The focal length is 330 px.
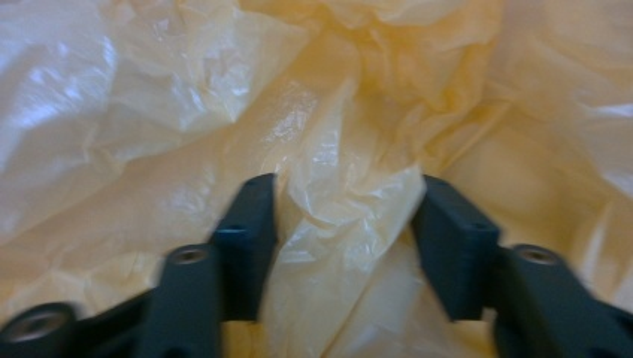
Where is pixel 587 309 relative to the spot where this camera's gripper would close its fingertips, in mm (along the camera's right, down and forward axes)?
(37, 15, -58)

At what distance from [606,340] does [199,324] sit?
62 mm

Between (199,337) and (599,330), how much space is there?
6.2 cm

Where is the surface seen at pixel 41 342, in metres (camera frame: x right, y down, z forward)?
(-0.042, 0.025, 0.050)

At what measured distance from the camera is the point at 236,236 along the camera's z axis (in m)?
0.072

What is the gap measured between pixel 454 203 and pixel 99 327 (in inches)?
3.16

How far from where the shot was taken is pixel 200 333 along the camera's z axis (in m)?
0.049

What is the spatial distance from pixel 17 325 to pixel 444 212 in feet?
0.281

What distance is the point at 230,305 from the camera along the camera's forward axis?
0.076 meters

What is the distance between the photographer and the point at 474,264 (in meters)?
0.072

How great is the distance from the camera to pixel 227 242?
7.3 centimetres

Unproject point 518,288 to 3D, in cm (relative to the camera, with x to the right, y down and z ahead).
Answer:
(3.8, 2.1, 6.1)

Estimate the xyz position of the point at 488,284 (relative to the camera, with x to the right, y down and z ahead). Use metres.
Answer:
(0.039, 0.024, 0.073)

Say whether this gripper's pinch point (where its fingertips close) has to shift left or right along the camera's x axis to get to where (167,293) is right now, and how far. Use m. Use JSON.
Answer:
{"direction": "left", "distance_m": 0.035}

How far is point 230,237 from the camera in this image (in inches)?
2.85

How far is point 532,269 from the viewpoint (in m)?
0.064

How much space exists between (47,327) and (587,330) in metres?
0.086

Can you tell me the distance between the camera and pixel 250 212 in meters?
0.080

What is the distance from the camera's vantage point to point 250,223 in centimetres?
7.5

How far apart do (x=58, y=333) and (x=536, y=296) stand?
80mm
